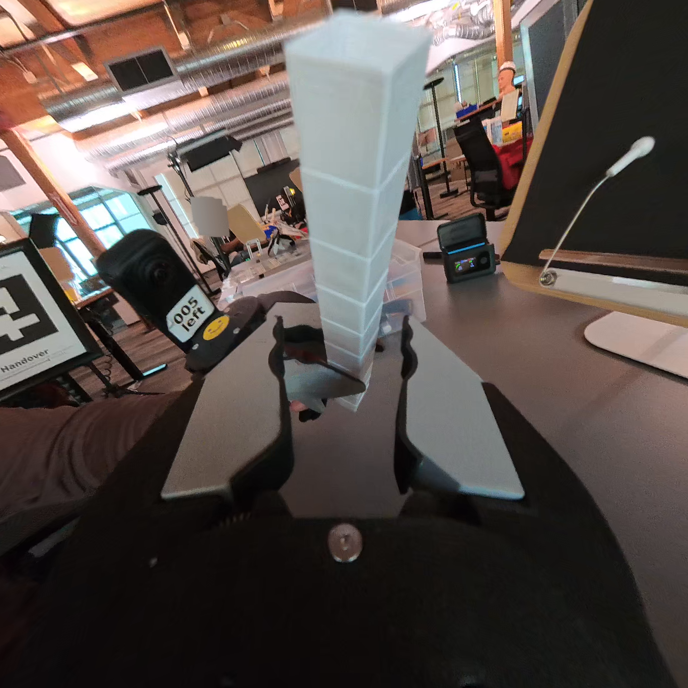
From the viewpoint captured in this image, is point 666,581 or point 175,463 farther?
point 666,581

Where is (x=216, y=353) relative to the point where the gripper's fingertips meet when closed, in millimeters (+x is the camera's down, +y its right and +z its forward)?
(21, -91, 55)

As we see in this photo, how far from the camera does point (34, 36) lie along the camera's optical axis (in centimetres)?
289.6

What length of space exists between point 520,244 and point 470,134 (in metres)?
2.540

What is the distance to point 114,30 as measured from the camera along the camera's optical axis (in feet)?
10.717

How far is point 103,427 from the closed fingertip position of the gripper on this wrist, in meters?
0.353

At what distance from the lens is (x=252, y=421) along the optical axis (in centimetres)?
7.8

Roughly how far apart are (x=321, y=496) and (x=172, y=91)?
5060mm

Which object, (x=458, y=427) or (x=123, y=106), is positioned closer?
(x=458, y=427)

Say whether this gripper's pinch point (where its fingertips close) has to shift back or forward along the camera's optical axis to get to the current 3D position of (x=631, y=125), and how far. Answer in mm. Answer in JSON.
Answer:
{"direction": "forward", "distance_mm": 37}

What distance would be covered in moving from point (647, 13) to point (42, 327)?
3.197ft

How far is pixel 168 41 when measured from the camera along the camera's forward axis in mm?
3530

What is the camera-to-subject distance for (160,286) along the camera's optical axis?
0.654ft

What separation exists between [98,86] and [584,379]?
510.8cm

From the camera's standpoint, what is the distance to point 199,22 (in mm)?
3613

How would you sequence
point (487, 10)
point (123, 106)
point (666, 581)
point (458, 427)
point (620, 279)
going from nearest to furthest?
point (458, 427) → point (666, 581) → point (620, 279) → point (123, 106) → point (487, 10)

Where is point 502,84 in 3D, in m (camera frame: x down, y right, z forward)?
(-3.771, 2.309, 4.193)

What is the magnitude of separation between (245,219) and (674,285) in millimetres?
1862

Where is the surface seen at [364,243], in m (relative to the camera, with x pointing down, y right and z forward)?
(-0.027, 0.005, 0.076)

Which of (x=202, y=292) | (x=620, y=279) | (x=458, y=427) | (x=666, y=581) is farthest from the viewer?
(x=202, y=292)

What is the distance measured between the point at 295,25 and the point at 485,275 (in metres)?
4.964

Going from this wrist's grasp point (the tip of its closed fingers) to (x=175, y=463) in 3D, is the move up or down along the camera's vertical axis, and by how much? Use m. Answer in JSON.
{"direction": "down", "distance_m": 0.042}

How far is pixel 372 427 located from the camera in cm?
27.9

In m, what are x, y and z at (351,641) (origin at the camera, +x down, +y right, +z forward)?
(0.041, 0.001, 0.040)

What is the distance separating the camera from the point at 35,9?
262.7 cm

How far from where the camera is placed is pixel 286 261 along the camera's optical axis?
1.233m

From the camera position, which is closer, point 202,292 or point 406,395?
point 406,395
